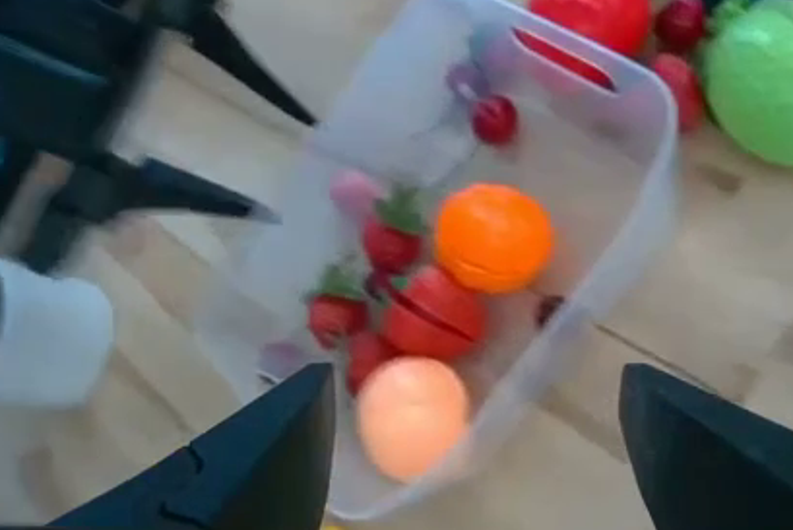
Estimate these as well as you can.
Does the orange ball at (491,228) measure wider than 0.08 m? no
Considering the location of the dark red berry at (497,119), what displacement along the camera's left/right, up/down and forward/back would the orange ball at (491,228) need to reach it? 0.007 m right, then 0.057 m up, then 0.043 m forward
